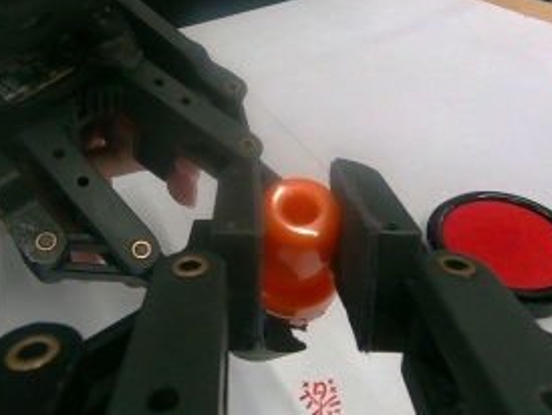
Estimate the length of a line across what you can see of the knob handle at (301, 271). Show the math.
True size ≈ 3.1 cm
Edges: (301, 178), (301, 323)
Size in the image = 323 − 178 = 145 px
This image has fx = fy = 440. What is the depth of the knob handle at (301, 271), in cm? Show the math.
Depth = focal length × true size ÷ size in the image = 440 × 3.1 ÷ 145 = 9.4 cm
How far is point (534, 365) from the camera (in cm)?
4.8
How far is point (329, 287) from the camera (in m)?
0.10
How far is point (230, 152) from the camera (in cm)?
13.2
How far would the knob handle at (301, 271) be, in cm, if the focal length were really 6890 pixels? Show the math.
Depth = focal length × true size ÷ size in the image = 6890 × 3.1 ÷ 145 = 147.3 cm
